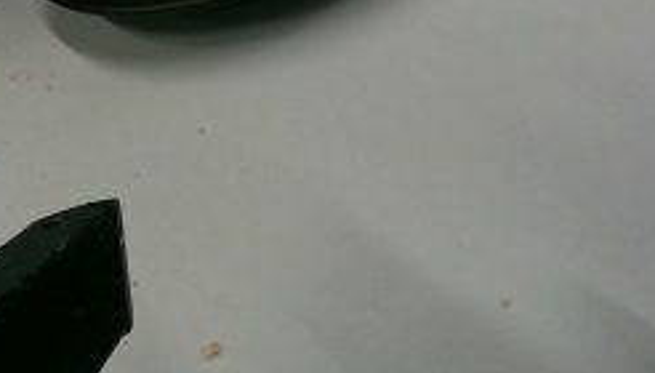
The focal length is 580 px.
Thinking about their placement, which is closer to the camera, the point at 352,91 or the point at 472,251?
the point at 472,251

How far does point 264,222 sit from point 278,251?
0.01 metres

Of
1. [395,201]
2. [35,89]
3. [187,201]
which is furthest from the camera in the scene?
[35,89]

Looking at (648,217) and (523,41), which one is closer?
(648,217)

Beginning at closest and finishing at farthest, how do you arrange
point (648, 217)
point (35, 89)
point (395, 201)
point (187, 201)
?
point (648, 217), point (395, 201), point (187, 201), point (35, 89)

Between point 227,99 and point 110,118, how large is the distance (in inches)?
1.71

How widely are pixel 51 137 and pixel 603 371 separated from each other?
0.599 feet

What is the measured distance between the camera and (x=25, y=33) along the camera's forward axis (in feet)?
0.82

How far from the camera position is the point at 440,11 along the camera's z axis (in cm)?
18.5

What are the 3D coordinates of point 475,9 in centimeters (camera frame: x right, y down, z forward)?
(4.7, -5.7, 18.1)

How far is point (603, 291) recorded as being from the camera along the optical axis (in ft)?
0.40

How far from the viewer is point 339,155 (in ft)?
0.53

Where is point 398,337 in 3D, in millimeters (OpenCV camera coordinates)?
(16, 33, 128)

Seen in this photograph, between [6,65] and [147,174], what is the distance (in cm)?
10.6

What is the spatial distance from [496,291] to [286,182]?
65 mm

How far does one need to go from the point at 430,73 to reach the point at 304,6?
0.201ft

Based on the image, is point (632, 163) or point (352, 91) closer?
point (632, 163)

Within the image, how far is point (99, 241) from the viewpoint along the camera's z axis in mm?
83

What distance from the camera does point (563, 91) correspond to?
15.3 centimetres

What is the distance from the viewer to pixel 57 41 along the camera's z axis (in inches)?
9.40

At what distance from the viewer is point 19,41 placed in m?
0.25

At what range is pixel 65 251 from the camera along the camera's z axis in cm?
7.6

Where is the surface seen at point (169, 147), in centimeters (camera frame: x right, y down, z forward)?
(-4.9, -1.2, 18.4)
